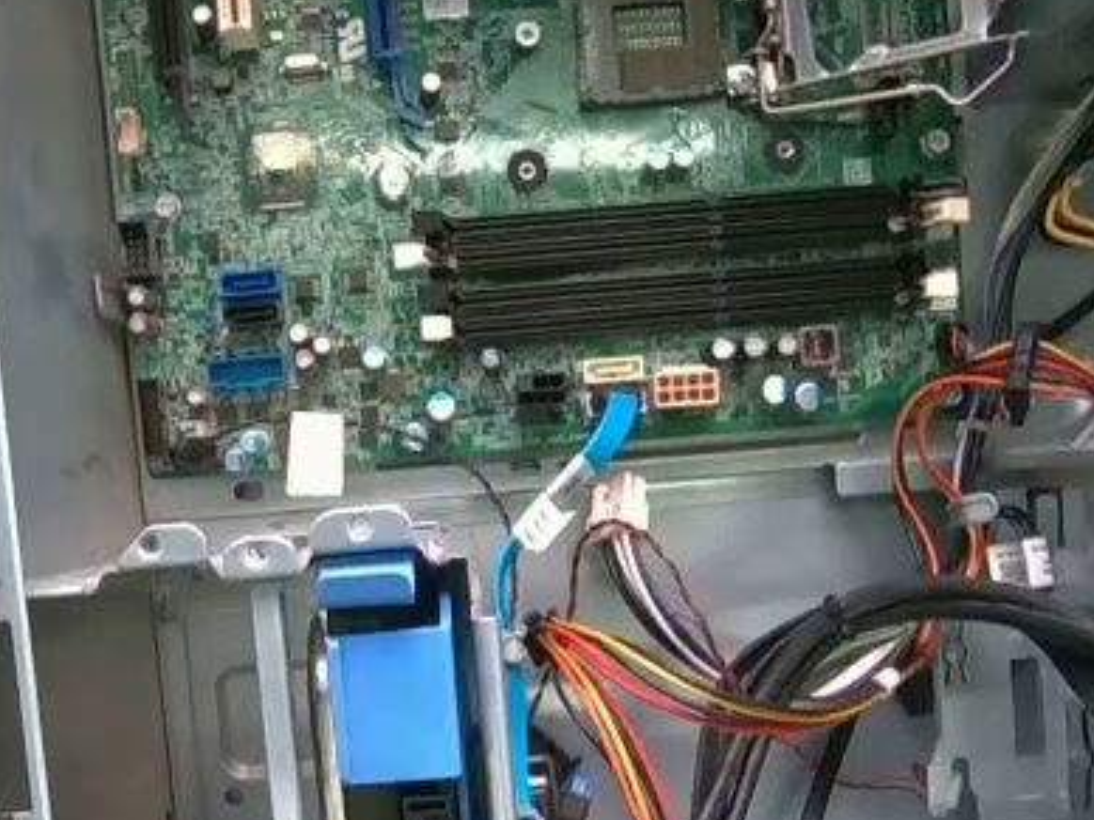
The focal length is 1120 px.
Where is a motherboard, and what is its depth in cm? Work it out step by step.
Pixel: (461, 181)
Opposite edges: (115, 176), (957, 133)
Span in pixels = sqrt((957 - 115)^2 + (176 - 133)^2) = 843 px
True span ≈ 25.1 cm
Distance from the camera = focal length * true span / span in pixels = 1120 * 25.1 / 843 = 33.3 cm
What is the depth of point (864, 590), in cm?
29.4
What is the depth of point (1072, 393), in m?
0.29
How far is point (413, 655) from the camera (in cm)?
19.7
